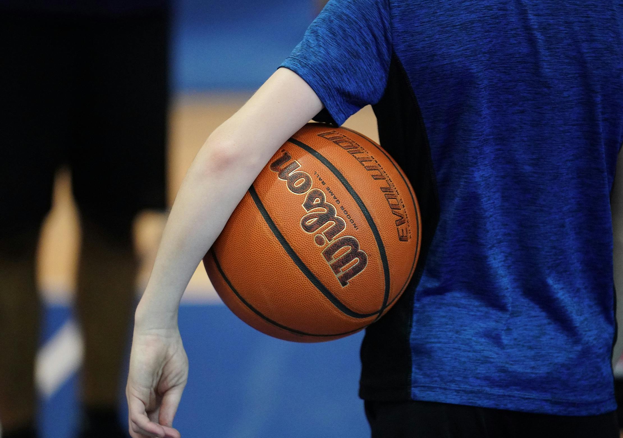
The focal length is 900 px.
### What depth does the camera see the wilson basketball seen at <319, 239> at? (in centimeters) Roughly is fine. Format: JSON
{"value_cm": 96}

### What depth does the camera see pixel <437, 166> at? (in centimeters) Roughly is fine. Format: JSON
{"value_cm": 99}

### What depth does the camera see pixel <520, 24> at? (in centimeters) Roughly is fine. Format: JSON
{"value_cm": 94}

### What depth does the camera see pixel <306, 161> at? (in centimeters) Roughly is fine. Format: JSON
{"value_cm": 98}

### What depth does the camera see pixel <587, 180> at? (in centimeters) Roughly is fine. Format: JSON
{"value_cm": 98}

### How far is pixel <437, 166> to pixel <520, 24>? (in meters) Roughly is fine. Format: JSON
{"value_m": 0.17}

